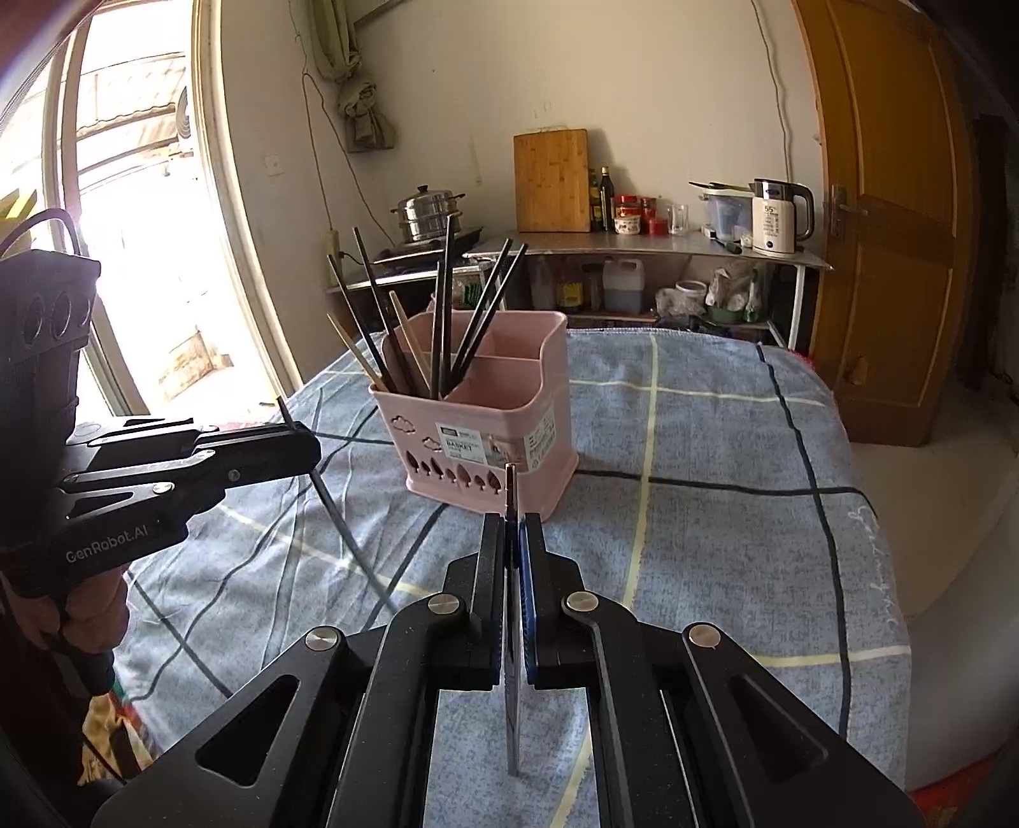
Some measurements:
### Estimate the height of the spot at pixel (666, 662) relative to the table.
162 mm

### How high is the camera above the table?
239 mm

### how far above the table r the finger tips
135 mm

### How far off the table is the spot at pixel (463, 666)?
166 mm

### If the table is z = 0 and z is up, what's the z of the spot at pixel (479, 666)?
165 mm

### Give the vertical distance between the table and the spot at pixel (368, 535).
0 mm

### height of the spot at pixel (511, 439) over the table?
81 mm

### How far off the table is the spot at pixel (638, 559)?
0 mm

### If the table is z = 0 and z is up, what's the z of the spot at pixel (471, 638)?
164 mm

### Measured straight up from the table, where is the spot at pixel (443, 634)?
166 mm

